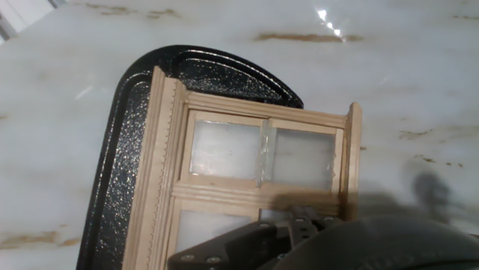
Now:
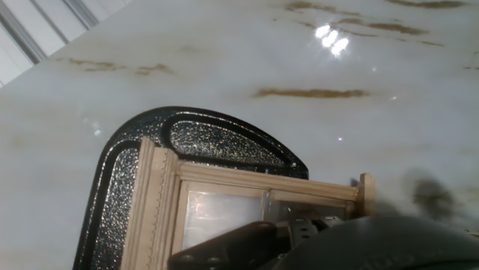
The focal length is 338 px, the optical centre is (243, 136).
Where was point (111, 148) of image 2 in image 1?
[126, 80]
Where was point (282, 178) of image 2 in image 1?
[279, 108]
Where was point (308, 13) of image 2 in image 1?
out of view
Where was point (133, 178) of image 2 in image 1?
[146, 107]
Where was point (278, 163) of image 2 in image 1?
[276, 97]
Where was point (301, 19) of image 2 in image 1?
out of view
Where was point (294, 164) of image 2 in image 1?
[290, 98]
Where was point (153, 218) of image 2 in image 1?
[164, 138]
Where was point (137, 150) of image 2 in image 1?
[149, 83]
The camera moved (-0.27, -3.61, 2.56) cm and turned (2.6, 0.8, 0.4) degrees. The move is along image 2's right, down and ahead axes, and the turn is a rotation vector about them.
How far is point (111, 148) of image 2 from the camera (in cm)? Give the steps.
Match in image 1: (126, 80)
Lens distortion: small
Without the rotation = (126, 80) rotated by (-2.6, -0.8, -0.4) degrees = (121, 96)
Disparity in y = 96 - 148 = -52 px
Pixels from centre = 96 - 136 = -40 px
Depth = (focal length * move down - pixels from centre * move ahead) / disparity = (338 * (-3.61) - (-40) * 2.56) / (-52) = (-1220.18 - (-102.4)) / (-52) = -1117.78 / (-52) = 21.5 cm
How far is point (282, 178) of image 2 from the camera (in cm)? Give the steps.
Match in image 1: (279, 108)
Lens distortion: small
Without the rotation = (279, 108) rotated by (-2.6, -0.8, -0.4) degrees = (274, 123)
Disparity in y = 123 - 178 = -55 px
Pixels from centre = 123 - 136 = -13 px
Depth = (focal length * move down - pixels from centre * move ahead) / disparity = (338 * (-3.61) - (-13) * 2.56) / (-55) = (-1220.18 - (-33.28)) / (-55) = -1186.9 / (-55) = 21.6 cm
